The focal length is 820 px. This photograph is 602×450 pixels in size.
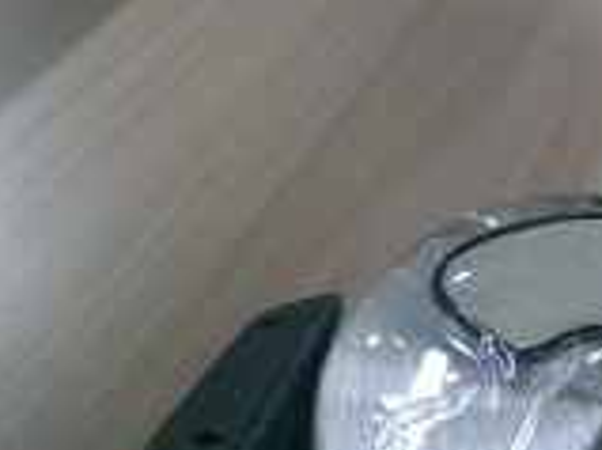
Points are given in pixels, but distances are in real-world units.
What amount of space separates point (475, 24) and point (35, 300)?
0.17m

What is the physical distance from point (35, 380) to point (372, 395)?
157 mm

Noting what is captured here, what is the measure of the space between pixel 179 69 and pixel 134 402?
13.0 centimetres

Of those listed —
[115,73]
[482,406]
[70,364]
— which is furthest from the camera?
[115,73]

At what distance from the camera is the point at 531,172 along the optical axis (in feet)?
0.80

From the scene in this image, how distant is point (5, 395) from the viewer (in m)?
0.22

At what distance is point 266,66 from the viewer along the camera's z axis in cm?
29.5

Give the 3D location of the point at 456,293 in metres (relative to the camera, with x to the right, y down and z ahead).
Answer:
(0.017, 0.007, 0.087)

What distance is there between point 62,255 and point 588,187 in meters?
0.15

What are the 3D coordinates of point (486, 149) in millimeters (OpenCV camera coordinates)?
(58, -24, 254)

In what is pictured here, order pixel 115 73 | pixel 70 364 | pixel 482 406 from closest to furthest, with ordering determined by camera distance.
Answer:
pixel 482 406
pixel 70 364
pixel 115 73

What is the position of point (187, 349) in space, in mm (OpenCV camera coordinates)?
(-28, 32, 218)

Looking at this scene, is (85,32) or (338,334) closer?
(338,334)

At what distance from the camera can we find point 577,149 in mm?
249

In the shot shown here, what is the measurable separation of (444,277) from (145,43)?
9.56 inches

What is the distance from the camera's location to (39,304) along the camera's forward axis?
23.5cm

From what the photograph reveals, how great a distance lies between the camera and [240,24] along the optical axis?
0.31 metres

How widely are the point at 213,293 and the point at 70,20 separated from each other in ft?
0.47

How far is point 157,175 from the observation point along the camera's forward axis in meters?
0.26

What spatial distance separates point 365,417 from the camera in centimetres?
7.8

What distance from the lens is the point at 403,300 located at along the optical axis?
88mm

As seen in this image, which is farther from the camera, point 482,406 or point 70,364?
point 70,364

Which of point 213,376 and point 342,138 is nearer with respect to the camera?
point 213,376
